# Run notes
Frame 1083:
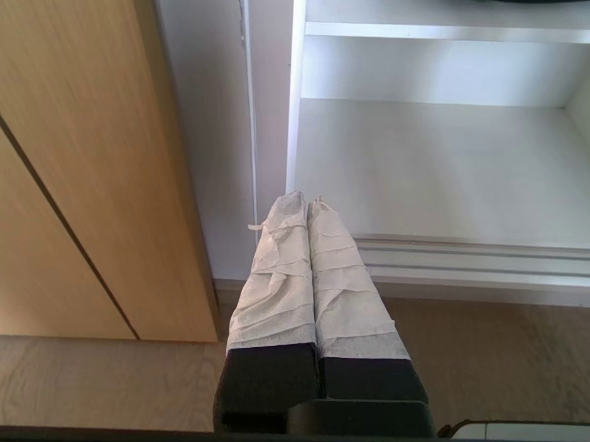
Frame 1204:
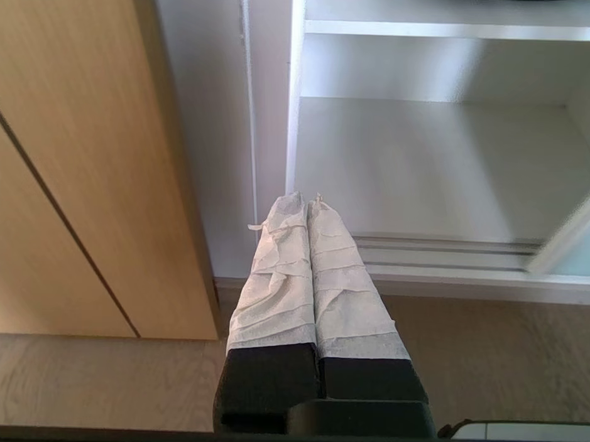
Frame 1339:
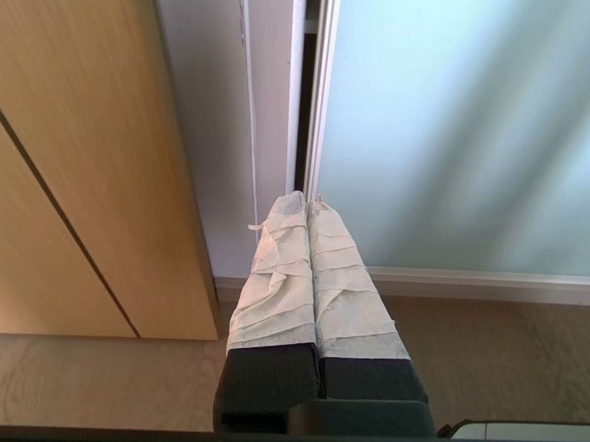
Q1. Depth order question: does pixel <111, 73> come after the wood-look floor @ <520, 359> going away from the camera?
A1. no

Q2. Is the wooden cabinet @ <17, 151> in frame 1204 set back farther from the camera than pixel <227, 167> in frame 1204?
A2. no

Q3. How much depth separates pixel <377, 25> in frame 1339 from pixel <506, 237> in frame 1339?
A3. 320 millimetres

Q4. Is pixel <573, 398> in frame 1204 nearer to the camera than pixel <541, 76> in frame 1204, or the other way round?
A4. pixel <573, 398> in frame 1204

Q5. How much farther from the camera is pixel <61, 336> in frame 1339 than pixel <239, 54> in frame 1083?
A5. 321 millimetres

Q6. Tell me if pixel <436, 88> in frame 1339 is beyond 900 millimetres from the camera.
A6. no

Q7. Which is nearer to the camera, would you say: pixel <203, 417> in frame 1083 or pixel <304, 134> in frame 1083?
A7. pixel <203, 417> in frame 1083

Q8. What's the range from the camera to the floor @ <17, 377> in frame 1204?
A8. 702 millimetres

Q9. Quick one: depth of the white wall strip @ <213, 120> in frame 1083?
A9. 491 millimetres

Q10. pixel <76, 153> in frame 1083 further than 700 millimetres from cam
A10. no

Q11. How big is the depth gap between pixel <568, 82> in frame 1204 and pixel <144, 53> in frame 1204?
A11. 779 millimetres

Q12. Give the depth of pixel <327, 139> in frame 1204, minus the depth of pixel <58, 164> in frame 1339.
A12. 625 millimetres

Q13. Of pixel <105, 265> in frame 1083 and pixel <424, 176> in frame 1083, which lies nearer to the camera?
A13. pixel <105, 265> in frame 1083

